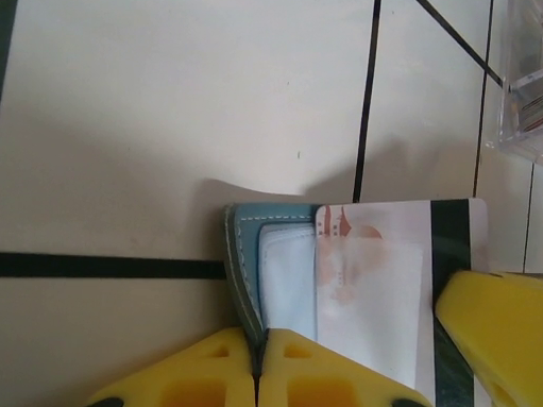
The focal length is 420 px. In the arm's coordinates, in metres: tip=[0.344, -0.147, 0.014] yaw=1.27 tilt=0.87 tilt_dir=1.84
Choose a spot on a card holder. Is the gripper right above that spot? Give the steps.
Card holder: pixel (247, 250)
Where the gripper would land: (238, 344)
Offset right in the image: about -0.003 m
Offset up in the image: about 0.023 m
Image right, in the arm's axes = (cos(yaw), sin(yaw)) = (cos(1.27), sin(1.27)) = (0.296, 0.955)
Image up, in the arm's axes = (-sin(yaw), cos(yaw)) = (-0.955, 0.296)
Move = offset right * image right + offset up * image up = -0.003 * (0.296, 0.955) + 0.023 * (-0.955, 0.296) = (-0.023, 0.004) m
New position = tip + move = (0.344, -0.147) + (-0.023, 0.004) = (0.321, -0.143) m
Distance to move = sqrt((-0.023)^2 + 0.004^2) = 0.023 m
Lined up (within 0.02 m)? 0.023 >= 0.02, so no
